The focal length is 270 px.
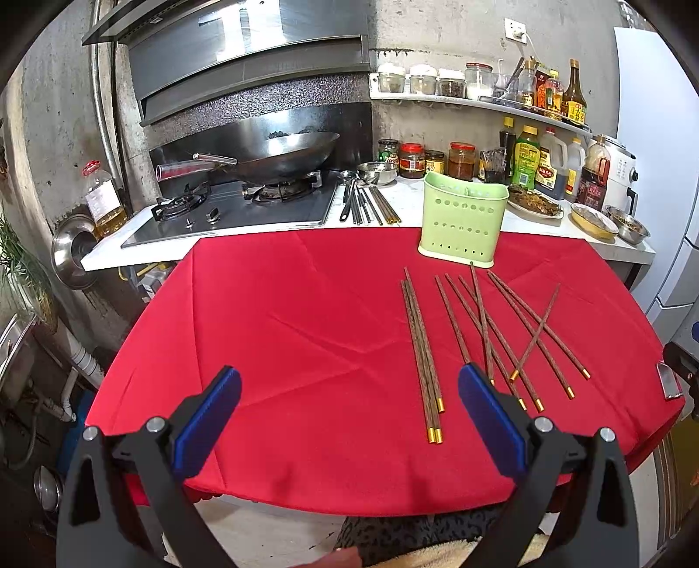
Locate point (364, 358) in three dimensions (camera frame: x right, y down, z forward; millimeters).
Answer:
(19, 77, 317)

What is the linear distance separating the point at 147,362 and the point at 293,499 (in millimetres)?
296

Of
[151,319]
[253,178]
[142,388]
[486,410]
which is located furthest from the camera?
[253,178]

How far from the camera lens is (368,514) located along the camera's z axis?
18.4 cm

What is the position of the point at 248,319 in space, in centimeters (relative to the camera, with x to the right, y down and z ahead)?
(-14.8, 3.7, 37.7)

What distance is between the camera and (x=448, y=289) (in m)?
0.398

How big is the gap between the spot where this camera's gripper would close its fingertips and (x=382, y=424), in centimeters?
16.1

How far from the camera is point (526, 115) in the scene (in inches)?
22.12

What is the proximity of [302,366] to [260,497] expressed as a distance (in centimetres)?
16.4

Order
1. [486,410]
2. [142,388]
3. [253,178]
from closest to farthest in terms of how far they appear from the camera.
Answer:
[486,410] < [142,388] < [253,178]

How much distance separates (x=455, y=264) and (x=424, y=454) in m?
0.327

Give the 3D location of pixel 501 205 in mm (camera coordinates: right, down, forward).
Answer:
(239, -139, 356)

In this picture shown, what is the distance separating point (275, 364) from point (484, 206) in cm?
38.0

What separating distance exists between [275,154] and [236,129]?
0.221 metres

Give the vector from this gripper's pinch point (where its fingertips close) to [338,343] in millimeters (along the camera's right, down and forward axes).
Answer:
(-12, 27, 206)

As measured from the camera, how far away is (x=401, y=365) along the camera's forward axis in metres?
0.305

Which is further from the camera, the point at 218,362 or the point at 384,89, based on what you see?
the point at 384,89

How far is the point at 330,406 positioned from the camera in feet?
0.897

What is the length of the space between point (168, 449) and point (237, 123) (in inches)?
40.73

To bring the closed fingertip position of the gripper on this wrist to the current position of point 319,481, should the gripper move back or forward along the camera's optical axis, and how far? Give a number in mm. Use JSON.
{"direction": "forward", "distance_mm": 80}

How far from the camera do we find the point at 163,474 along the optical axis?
4.5 cm

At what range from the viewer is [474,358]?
0.988 feet

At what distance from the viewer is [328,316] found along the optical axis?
0.374m

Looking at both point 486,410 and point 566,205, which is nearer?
point 486,410

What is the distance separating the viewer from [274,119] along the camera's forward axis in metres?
0.767

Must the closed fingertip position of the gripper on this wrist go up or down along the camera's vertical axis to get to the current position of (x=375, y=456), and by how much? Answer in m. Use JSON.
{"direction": "down", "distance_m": 0.123}
